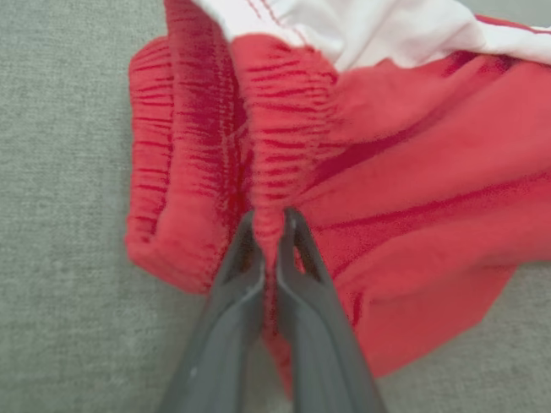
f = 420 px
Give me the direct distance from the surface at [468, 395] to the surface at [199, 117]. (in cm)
10.8 cm

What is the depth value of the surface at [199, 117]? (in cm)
11.5 cm

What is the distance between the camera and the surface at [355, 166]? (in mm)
127 mm

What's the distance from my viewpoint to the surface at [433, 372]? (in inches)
4.6 in

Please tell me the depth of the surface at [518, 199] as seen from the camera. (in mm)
148 mm

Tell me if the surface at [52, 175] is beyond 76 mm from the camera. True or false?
true

